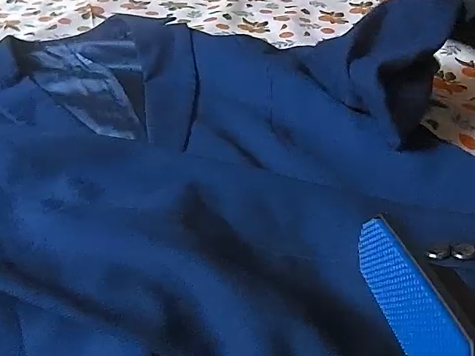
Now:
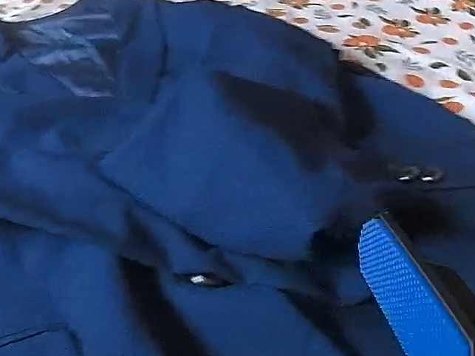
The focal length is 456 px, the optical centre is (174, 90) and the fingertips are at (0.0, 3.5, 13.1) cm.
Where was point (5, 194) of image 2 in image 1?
[3, 256]
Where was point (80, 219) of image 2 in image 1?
[98, 298]
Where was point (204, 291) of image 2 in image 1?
out of view
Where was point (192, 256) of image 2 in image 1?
[243, 355]
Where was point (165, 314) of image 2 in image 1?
out of view
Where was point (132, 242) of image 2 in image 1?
[166, 334]
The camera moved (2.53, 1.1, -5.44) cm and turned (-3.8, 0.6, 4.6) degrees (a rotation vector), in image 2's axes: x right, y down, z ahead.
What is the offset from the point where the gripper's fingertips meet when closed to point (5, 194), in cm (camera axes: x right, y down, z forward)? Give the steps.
Match in image 1: (3, 256)
Lens distortion: too large to triangulate
Depth by eye ≈ 27.7 cm
Right of the camera ≈ -11.0 cm
Down from the camera ≈ 6.8 cm
Offset = (right, down, depth) - fingertips = (-11.0, 6.8, 27.7) - (0.0, 3.5, 13.1) = (-11.0, 3.3, 14.6) cm
Is that point where the fingertips would close? no
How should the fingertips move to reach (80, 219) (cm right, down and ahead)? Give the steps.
Match in image 1: (98, 298)
Lens distortion: too large to triangulate
Depth by eye ≈ 24.1 cm
Right of the camera ≈ -5.2 cm
Down from the camera ≈ 7.1 cm
Offset = (right, down, depth) - fingertips = (-5.2, 7.1, 24.1) - (0.0, 3.5, 13.1) = (-5.2, 3.6, 11.0) cm
Is that point where the fingertips would close? no
